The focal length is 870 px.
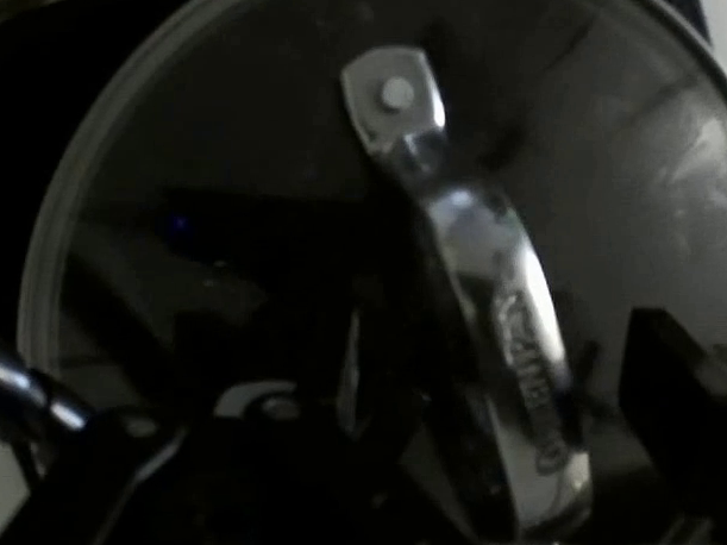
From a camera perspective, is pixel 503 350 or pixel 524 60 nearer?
pixel 503 350

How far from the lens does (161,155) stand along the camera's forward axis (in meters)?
0.17

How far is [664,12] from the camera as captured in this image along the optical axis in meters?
0.19

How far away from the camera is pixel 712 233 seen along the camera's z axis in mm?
200

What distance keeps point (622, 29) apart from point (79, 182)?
0.12 metres

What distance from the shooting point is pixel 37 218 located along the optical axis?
172 millimetres

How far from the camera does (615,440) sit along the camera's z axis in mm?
203

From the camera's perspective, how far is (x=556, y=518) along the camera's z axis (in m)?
0.15

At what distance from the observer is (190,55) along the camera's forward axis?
0.553 ft

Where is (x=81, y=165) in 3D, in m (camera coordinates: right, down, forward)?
(-0.055, -0.021, 0.168)

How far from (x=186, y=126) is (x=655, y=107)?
101mm

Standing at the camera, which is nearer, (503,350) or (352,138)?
(503,350)

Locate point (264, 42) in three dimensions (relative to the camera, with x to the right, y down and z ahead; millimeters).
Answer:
(-20, -45, 171)

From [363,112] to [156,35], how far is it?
4.3cm

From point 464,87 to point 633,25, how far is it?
41 mm

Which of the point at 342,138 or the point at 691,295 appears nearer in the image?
the point at 342,138

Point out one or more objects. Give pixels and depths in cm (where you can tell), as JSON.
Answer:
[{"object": "clear lid", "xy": [231, 75]}, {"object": "arched metal handle", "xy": [511, 336], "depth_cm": 14.6}]

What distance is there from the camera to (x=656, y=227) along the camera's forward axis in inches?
7.75
